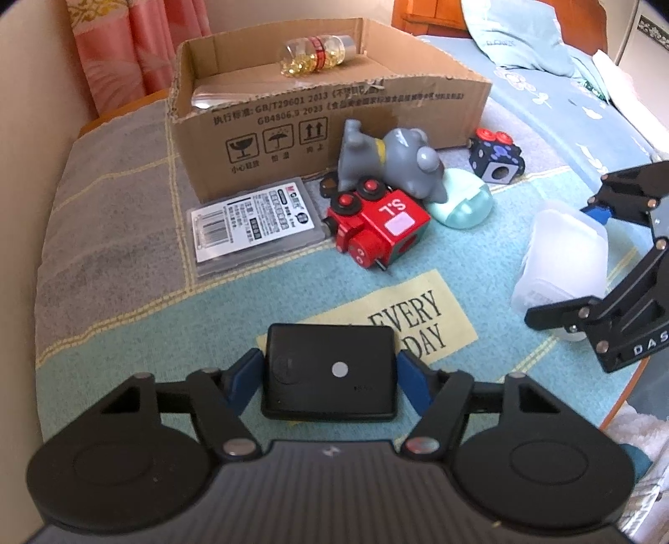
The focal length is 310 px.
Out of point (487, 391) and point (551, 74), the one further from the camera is point (551, 74).
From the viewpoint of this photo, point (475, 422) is 5 inches away.
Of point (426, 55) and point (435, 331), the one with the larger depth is point (426, 55).
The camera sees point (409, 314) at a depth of 7 inches.
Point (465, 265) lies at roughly 8 inches from the camera.
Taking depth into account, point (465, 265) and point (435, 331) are 2 inches apart.
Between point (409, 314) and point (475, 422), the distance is 3 inches.
